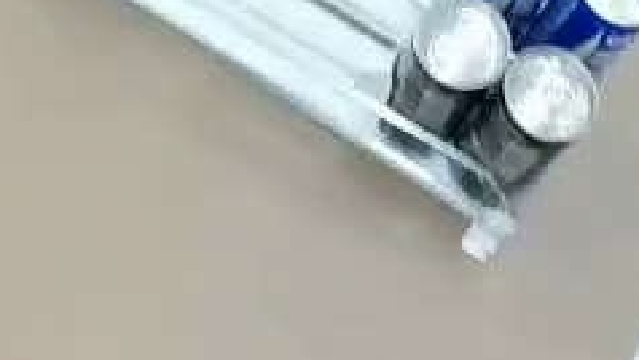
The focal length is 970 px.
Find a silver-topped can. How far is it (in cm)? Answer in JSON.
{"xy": [543, 108], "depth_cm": 48.4}
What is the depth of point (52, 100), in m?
0.592
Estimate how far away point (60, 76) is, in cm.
59.8
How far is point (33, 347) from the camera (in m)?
0.547
